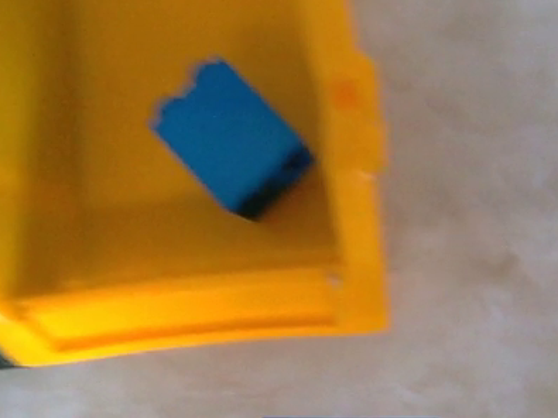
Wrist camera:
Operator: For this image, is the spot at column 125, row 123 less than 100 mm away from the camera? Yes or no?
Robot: No.
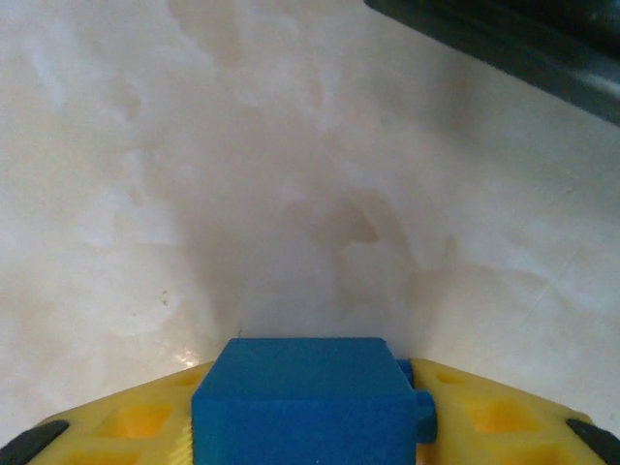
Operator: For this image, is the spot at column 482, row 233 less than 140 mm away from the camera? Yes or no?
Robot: Yes.
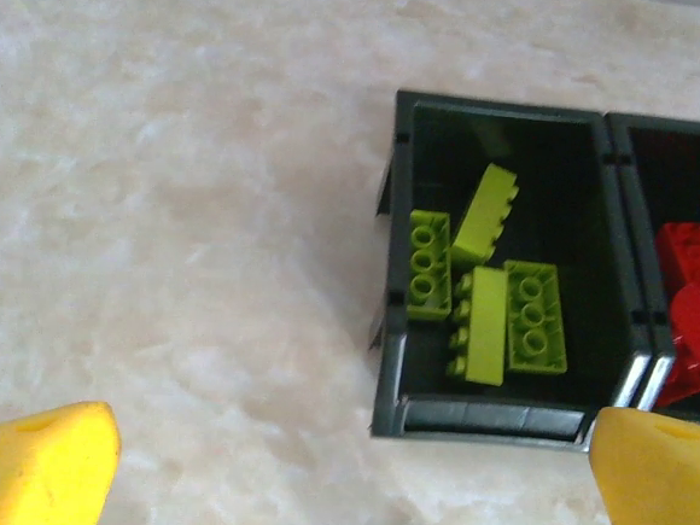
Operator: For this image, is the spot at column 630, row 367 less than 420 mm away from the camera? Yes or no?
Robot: Yes.
